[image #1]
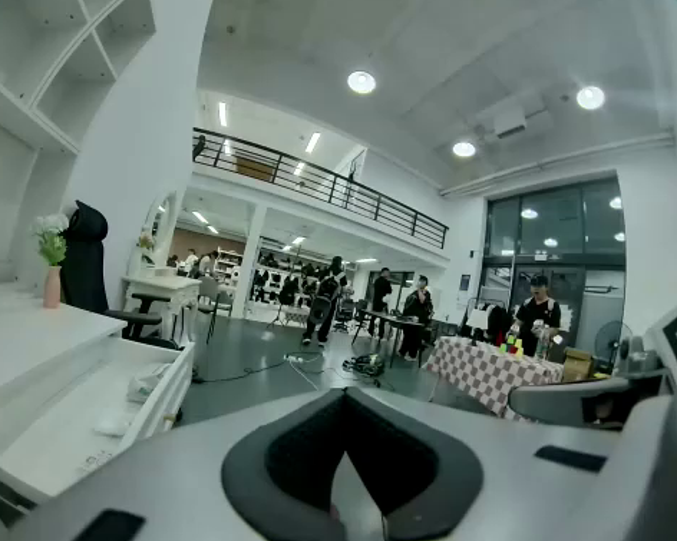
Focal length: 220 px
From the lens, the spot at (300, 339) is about 3.45 m away.
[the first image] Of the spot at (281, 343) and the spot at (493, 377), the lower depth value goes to the spot at (493, 377).
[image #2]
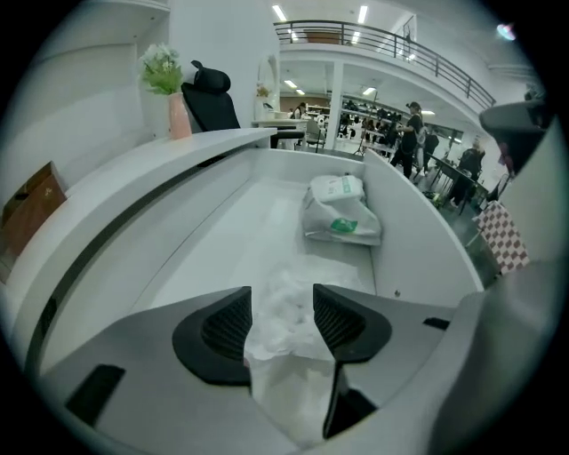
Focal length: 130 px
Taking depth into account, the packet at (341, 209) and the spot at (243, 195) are 0.20 m apart.
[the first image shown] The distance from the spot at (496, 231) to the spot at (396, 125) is 3.57 m.
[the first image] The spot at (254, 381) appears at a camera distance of 1.73 m.
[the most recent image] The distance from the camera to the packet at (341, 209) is 0.17 m.
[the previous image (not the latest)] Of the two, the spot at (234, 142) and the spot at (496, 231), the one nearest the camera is the spot at (234, 142).
